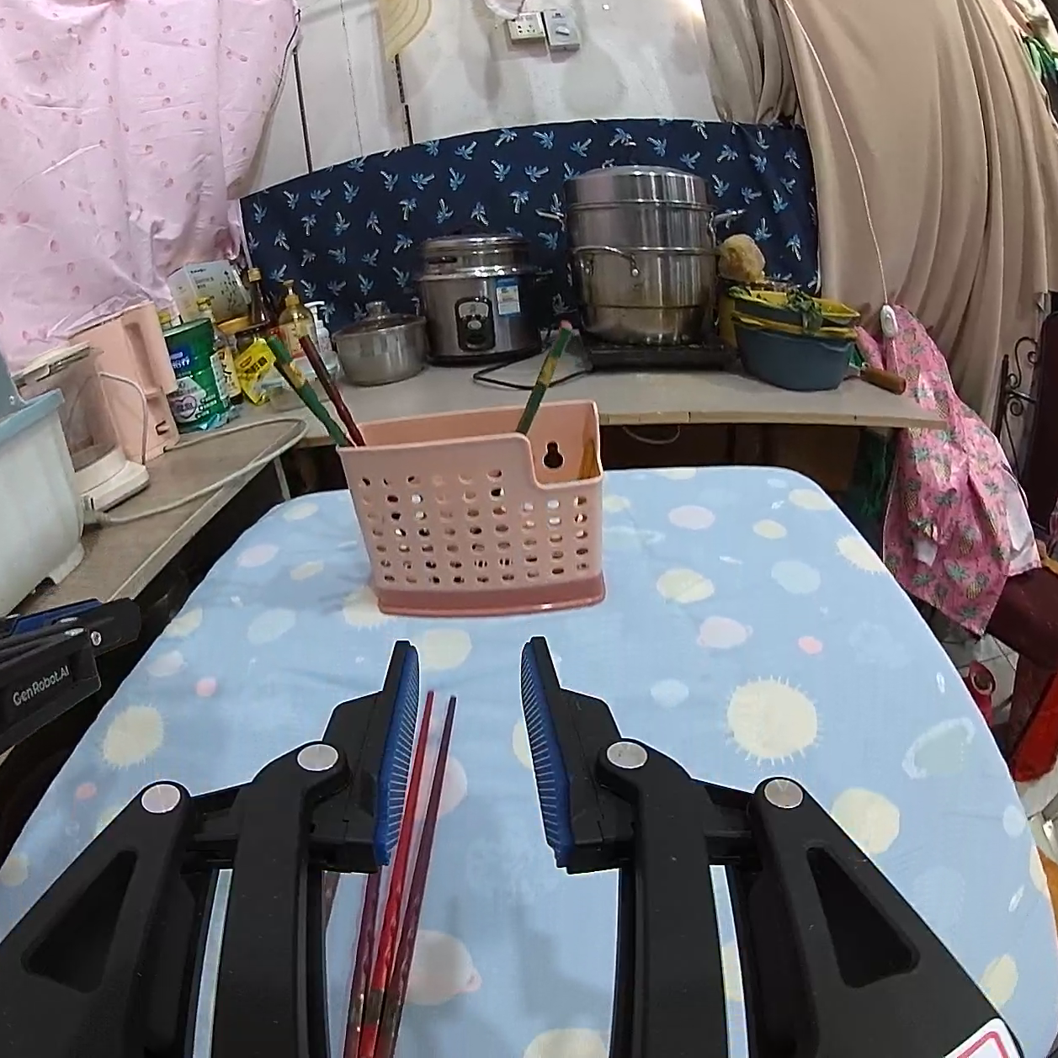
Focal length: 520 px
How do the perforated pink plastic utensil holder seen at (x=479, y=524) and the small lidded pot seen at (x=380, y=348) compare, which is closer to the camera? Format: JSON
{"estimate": "perforated pink plastic utensil holder"}
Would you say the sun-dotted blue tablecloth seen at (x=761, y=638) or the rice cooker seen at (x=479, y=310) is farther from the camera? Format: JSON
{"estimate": "rice cooker"}
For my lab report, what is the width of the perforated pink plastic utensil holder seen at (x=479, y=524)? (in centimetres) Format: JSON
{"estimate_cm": 18.2}
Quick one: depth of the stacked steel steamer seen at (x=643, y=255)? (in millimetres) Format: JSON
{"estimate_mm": 745}
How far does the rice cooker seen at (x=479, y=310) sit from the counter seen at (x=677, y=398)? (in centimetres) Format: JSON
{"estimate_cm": 41.7}
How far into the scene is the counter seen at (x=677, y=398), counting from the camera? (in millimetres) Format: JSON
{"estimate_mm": 723}
